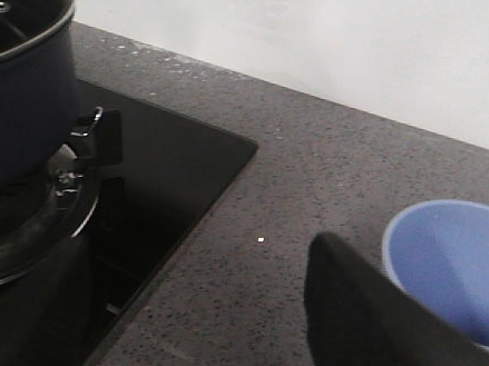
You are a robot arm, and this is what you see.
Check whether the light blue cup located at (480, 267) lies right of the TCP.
yes
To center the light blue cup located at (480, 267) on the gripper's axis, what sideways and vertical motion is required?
13.6cm right and 8.9cm down
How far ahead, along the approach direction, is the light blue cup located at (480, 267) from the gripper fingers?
12.7cm
